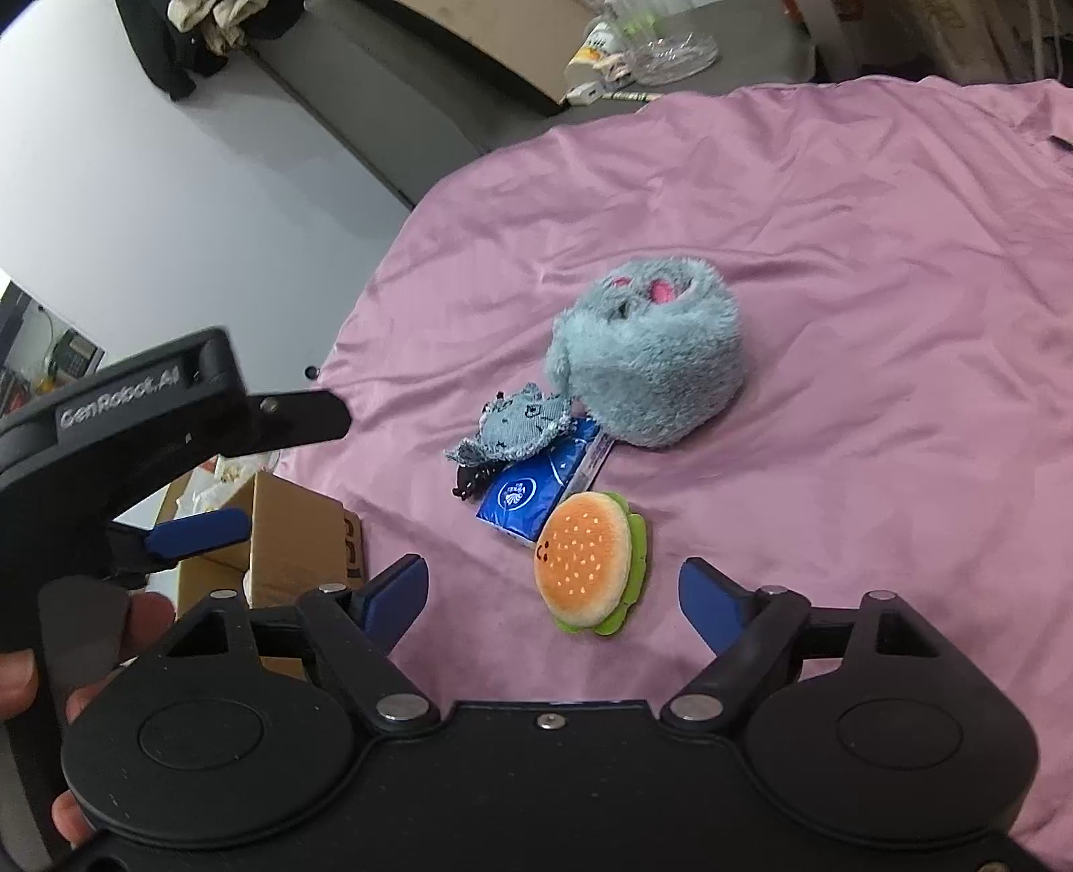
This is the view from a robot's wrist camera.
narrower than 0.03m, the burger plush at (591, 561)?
No.
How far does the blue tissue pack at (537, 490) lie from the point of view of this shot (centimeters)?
Looks like 24.4cm.
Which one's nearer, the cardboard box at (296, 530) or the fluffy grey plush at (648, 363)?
I'd say the fluffy grey plush.
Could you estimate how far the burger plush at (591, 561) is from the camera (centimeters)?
Depth: 20.0cm.
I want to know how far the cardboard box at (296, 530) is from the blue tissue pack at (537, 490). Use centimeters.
Just about 16.9cm.
